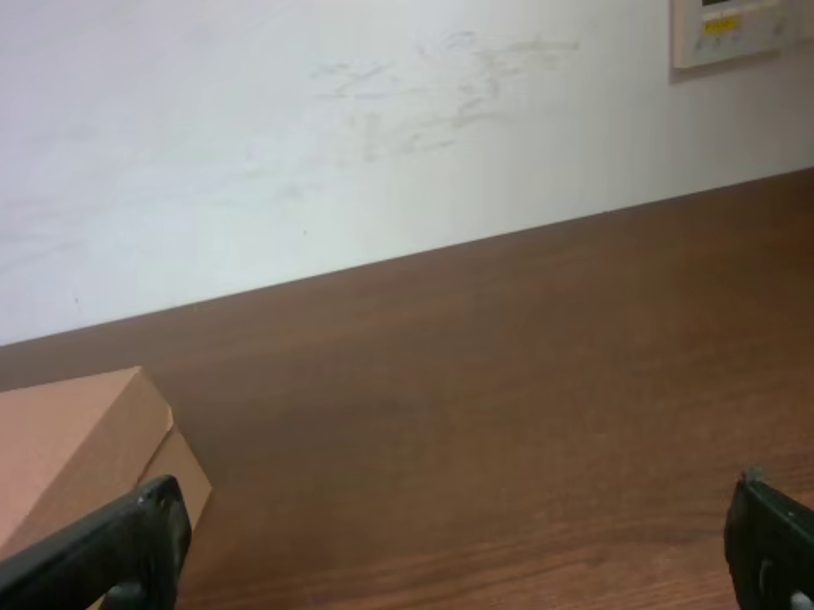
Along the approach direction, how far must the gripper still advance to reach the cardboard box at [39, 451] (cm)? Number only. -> 12.3
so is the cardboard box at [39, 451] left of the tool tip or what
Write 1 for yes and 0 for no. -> 1
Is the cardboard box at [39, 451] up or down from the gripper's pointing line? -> down
